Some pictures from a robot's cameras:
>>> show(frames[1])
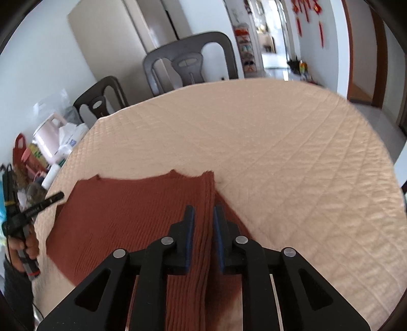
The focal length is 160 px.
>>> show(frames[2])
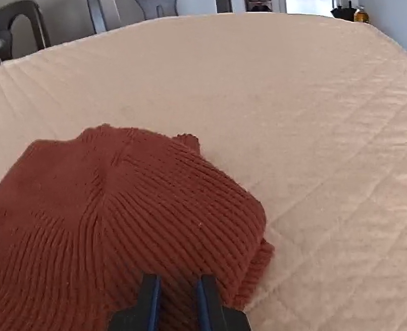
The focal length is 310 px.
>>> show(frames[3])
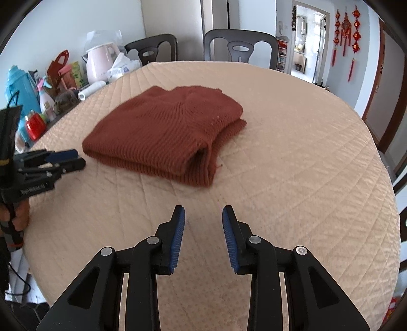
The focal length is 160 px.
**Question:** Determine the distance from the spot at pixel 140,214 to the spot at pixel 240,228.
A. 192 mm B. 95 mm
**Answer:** B

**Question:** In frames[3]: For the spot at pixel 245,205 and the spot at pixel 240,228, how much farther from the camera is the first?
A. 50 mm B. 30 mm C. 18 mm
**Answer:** A

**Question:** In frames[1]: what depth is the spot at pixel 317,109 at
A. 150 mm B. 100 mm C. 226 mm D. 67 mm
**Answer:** C

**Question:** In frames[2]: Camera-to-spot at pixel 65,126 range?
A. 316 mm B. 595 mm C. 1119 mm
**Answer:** A

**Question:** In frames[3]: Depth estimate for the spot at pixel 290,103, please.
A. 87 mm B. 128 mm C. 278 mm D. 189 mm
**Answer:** C

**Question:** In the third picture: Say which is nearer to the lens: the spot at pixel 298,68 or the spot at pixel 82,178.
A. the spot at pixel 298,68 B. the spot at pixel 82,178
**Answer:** B

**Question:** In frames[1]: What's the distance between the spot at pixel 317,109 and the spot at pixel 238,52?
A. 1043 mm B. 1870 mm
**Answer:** B

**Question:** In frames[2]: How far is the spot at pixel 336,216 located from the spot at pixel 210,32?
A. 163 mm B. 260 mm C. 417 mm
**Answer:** C

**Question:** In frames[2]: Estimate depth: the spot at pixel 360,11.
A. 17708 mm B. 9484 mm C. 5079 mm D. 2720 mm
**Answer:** D

